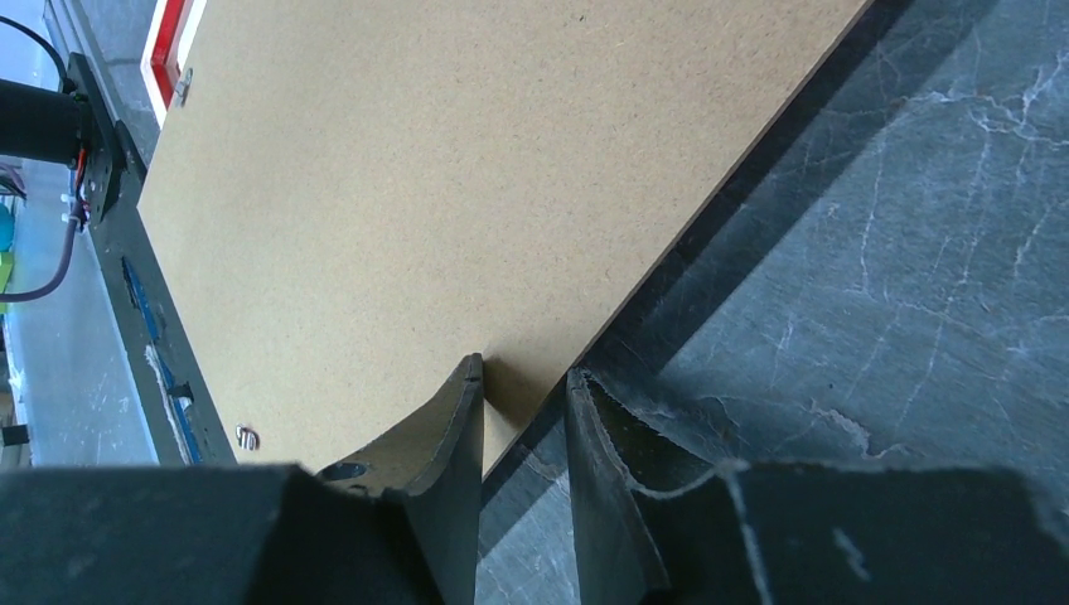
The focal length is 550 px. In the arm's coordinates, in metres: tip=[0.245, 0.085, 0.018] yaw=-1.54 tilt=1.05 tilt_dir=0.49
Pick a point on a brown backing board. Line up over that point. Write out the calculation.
Brown backing board: pixel (439, 164)
Going straight down, the gripper lands at: (533, 366)
Error right in the picture ≈ -0.036 m
Error up in the picture ≈ 0.062 m
Picture right, in the arm's axes = (cos(yaw), sin(yaw)) = (cos(-1.54), sin(-1.54)) = (0.031, -1.000)
Picture up, in the arm's axes = (-sin(yaw), cos(yaw)) = (1.000, 0.031)
Move = error right * picture right + error up * picture up = -0.036 * (0.031, -1.000) + 0.062 * (1.000, 0.031) = (0.061, 0.038) m
Goal = tip + move = (0.245, 0.085) + (0.061, 0.038) = (0.306, 0.123) m
Length of the move = sqrt(0.061^2 + 0.038^2) = 0.072 m
Lined up to begin with (within 0.02 m)? 0.072 >= 0.02, so no
